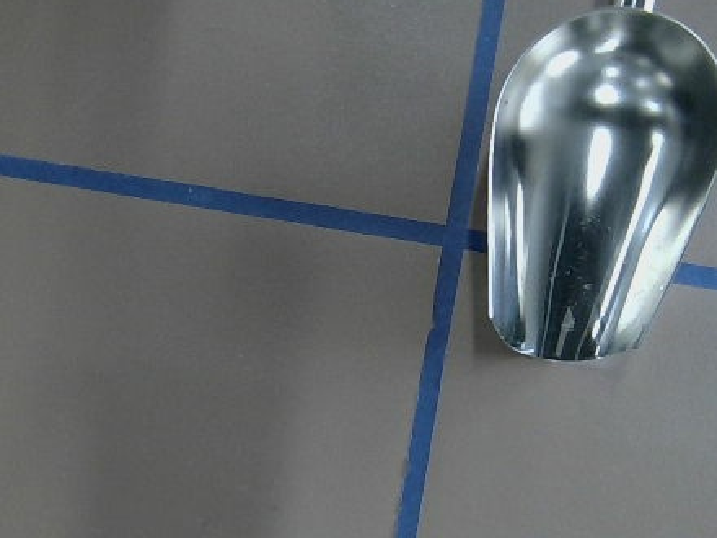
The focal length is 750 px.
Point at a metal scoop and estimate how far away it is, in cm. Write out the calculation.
Pixel: (607, 194)
Edges: (533, 356), (648, 10)
Size in the image = √((648 − 533)² + (356 − 10)²) = 365 px
Real size ≈ 14.5 cm
Depth = focal length × real size / size in the image = 750 × 14.5 / 365 = 29.8 cm
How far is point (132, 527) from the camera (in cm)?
34.5
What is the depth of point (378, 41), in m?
0.347
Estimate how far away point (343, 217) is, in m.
0.346
